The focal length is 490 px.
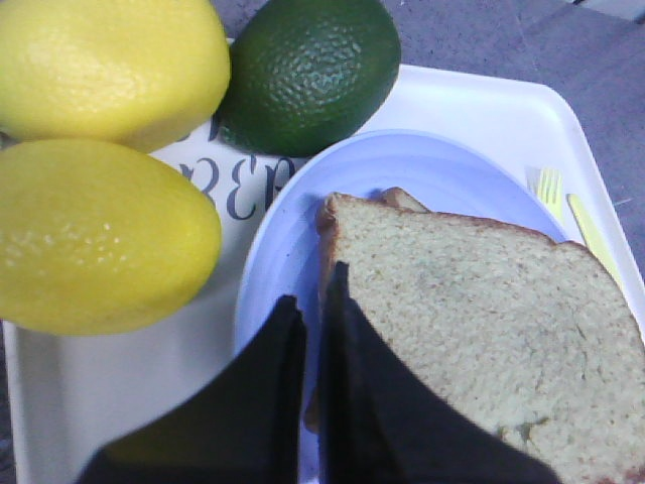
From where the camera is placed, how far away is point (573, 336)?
20.7 cm

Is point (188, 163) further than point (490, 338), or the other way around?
point (188, 163)

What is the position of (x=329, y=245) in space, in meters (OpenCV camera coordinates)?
(0.002, 0.010, 0.193)

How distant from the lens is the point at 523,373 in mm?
191

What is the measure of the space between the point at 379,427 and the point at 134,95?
0.13 m

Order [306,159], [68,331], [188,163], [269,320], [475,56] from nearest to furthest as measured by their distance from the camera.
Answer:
[269,320], [68,331], [188,163], [306,159], [475,56]

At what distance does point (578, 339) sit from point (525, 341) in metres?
0.03

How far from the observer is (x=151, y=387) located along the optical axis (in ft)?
0.59

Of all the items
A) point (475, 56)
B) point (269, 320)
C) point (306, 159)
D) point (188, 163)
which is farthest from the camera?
point (475, 56)

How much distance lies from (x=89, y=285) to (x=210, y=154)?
0.10 meters

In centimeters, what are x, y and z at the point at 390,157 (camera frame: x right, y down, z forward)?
(3.4, -3.1, 25.0)

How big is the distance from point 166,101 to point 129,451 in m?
0.13

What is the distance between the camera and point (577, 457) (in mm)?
183

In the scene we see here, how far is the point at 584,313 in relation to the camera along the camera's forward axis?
0.21m

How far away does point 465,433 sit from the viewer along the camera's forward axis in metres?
0.07

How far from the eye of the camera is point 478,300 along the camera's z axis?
0.20 m

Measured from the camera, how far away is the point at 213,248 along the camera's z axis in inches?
6.59

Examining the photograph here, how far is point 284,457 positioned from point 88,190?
94 millimetres

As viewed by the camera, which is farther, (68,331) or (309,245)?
(309,245)

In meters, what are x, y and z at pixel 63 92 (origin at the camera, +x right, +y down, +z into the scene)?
(-0.076, -0.037, 0.146)

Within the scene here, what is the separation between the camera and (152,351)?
0.600ft

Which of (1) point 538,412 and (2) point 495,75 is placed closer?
(1) point 538,412

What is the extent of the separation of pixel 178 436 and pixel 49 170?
3.78 inches
